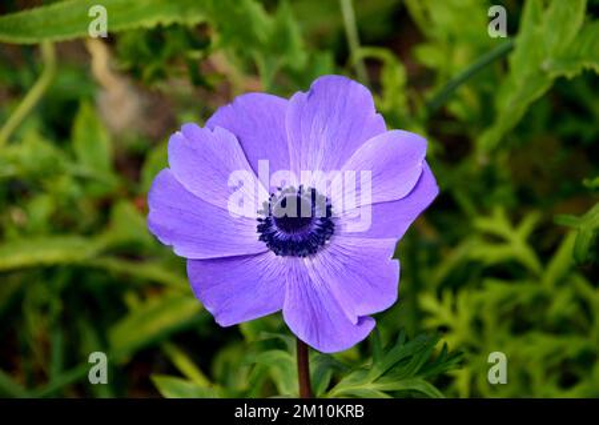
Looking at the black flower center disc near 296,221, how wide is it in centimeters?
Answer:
roughly 1.7 cm
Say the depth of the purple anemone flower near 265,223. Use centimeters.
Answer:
I'd estimate 30.3 cm.
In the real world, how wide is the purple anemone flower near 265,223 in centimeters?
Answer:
6.5 cm, roughly.
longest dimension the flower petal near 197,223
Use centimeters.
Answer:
I'd put the flower petal near 197,223 at 2.9 cm.
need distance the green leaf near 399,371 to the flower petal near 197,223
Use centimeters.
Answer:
That's roughly 5.8 cm.
